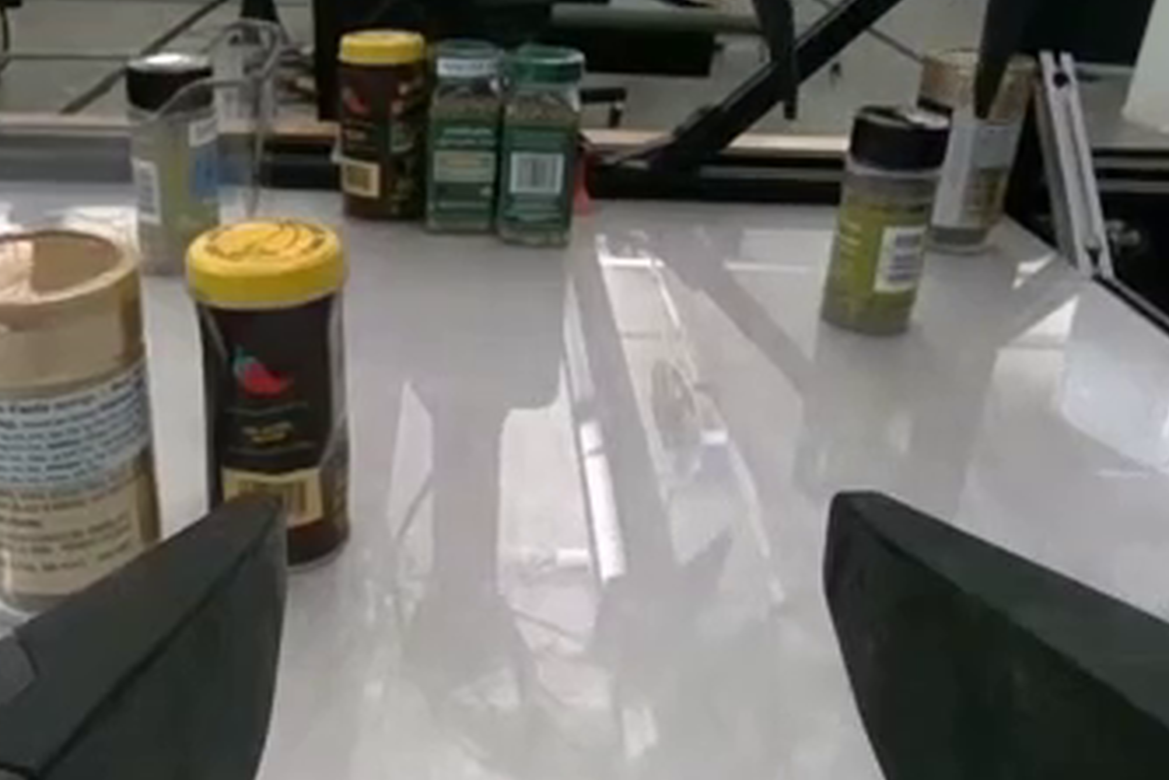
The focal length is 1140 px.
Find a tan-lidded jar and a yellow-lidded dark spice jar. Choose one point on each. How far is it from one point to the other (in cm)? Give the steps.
Tan-lidded jar: pixel (33, 295), depth ≈ 30.4 cm
Yellow-lidded dark spice jar: pixel (264, 264), depth ≈ 33.6 cm
Gap in the image plane ≈ 5.8 cm
Depth gap = 33.6 - 30.4 = 3.2 cm
Distance = √(gap in the image plane² + depth gap²) = √(5.8² + 3.2²) = 6.6 cm
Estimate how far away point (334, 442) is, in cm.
37.2
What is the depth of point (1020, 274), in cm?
64.3
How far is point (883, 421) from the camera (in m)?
0.488
